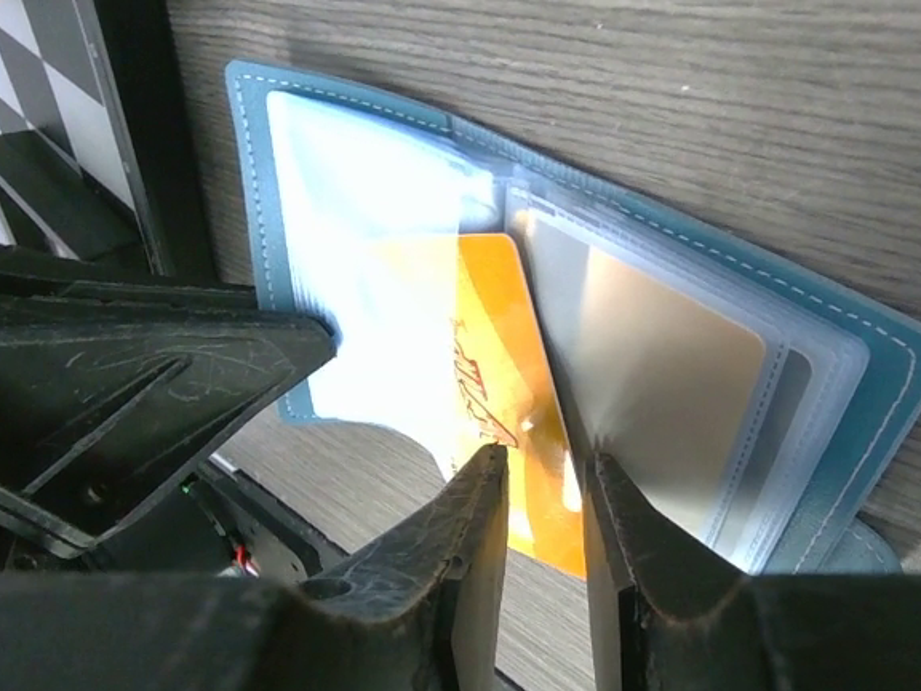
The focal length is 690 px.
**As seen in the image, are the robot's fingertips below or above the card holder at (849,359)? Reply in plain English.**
In the image, the robot's fingertips are below the card holder at (849,359).

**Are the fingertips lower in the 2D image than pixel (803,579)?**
No.

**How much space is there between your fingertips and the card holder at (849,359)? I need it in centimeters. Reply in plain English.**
6.7 cm away.

